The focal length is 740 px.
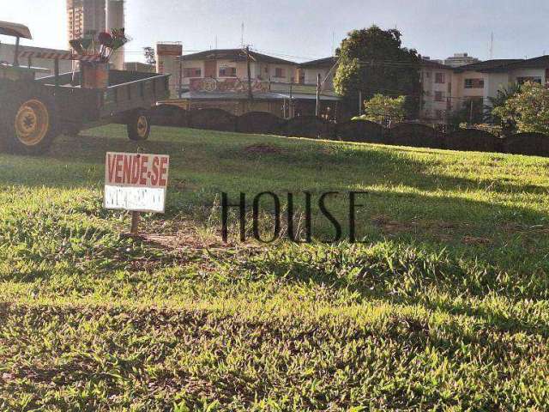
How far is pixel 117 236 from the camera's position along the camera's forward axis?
7484mm

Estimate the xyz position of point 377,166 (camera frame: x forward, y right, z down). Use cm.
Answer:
(1584, 221, -85)

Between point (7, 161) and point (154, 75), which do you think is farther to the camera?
point (154, 75)

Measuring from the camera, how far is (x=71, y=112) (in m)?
14.8

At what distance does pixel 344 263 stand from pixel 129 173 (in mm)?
2126

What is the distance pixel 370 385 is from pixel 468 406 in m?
0.58

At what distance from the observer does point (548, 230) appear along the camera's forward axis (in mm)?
8344

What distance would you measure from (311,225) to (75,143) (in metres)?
9.98

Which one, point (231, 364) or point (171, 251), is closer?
point (231, 364)

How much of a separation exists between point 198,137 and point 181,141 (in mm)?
1512

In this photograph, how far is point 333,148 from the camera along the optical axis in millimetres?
17375

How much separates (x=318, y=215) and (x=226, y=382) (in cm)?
443

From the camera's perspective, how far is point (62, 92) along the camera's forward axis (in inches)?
579

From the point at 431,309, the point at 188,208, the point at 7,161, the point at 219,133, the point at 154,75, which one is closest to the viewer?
the point at 431,309

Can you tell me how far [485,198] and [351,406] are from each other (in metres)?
7.35

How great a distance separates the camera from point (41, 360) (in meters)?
4.78

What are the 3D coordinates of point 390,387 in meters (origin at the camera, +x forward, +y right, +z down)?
(4.43, 0.70, 1.09)

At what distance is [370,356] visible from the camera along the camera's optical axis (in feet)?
15.7

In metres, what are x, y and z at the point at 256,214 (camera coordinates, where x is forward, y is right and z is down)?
(8.30, -0.21, 0.09)

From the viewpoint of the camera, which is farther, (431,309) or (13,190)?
(13,190)

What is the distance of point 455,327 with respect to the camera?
5.21 metres

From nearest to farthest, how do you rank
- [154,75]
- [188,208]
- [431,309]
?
[431,309], [188,208], [154,75]

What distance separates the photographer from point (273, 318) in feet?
17.4
